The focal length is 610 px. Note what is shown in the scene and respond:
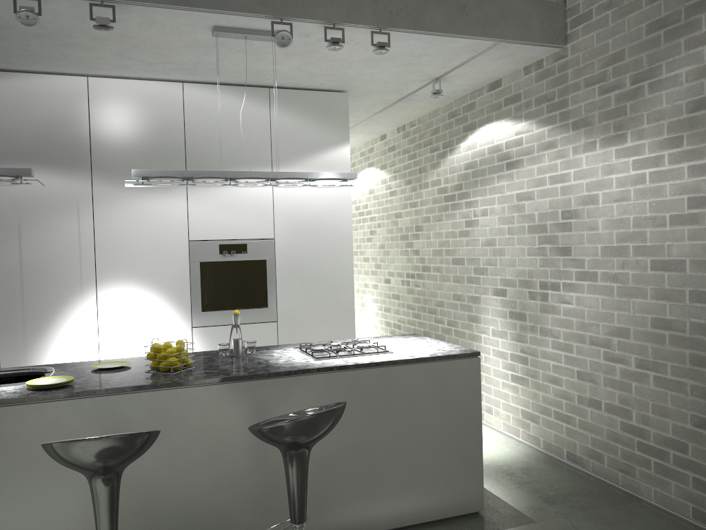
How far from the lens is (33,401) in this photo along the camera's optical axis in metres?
2.85

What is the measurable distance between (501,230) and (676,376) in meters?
1.97

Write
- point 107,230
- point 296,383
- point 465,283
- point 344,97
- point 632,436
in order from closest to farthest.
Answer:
1. point 296,383
2. point 632,436
3. point 107,230
4. point 344,97
5. point 465,283

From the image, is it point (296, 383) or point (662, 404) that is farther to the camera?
point (662, 404)

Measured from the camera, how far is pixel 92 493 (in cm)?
252

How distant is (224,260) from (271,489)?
7.35 feet

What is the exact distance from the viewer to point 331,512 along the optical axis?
3350 millimetres

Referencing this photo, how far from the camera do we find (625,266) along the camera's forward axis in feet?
12.7

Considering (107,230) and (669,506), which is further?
(107,230)

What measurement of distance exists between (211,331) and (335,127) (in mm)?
2034

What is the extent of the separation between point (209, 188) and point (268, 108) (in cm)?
84

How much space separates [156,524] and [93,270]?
7.51ft

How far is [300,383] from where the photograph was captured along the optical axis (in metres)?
3.28

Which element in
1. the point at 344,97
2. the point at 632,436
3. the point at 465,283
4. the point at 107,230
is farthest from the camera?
the point at 465,283

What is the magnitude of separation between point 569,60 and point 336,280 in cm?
252

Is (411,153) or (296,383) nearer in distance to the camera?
(296,383)

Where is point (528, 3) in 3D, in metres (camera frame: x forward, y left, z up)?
(4.20, -1.21, 1.80)

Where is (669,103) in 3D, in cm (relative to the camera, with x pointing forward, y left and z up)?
(351, -182, 93)

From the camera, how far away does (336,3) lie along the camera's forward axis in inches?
147

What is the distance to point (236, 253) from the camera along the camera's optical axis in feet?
16.5

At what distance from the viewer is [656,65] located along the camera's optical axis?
3591mm

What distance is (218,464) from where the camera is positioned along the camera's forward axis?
3.14m

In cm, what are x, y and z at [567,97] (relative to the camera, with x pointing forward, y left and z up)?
(432, -152, 118)
